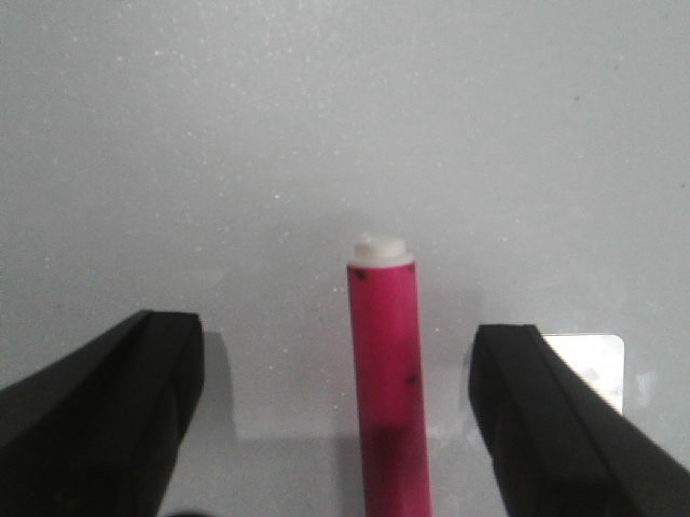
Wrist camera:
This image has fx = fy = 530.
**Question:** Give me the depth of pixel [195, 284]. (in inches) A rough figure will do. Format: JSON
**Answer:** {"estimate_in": 5}

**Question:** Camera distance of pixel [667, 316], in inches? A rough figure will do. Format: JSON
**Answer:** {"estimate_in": 5}

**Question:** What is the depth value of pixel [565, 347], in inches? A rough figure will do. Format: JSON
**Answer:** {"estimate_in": 5}

